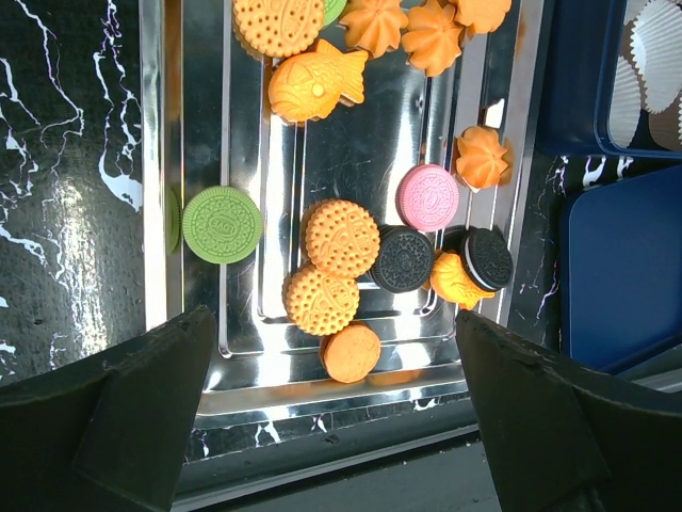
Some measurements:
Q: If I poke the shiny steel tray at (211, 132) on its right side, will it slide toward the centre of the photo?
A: no
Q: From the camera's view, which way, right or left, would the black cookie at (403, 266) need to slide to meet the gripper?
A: left
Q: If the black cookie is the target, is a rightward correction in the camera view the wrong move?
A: no
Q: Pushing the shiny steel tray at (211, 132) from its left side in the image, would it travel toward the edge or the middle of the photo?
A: the middle
